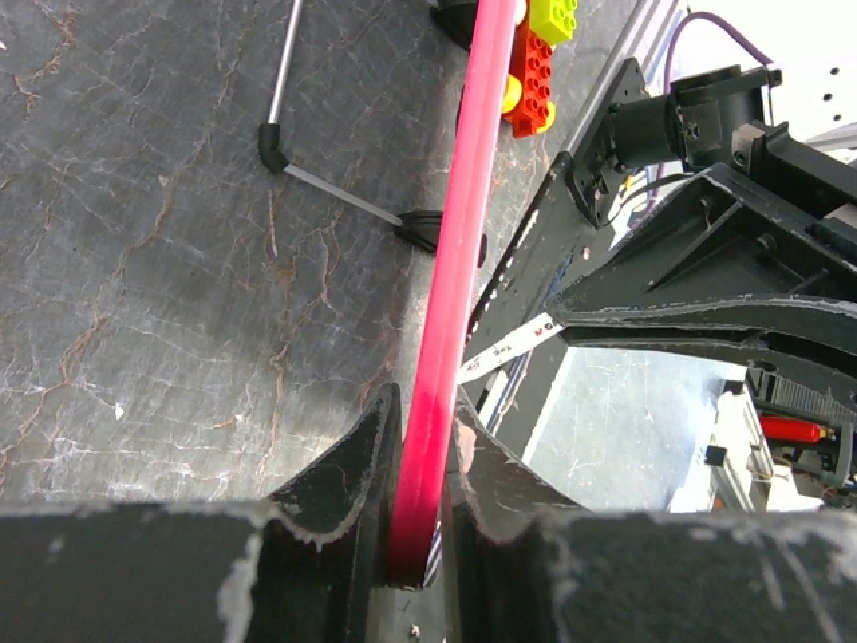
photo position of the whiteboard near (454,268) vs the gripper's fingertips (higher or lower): Higher.
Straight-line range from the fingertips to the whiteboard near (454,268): 49 mm.
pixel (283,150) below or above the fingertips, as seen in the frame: Above.
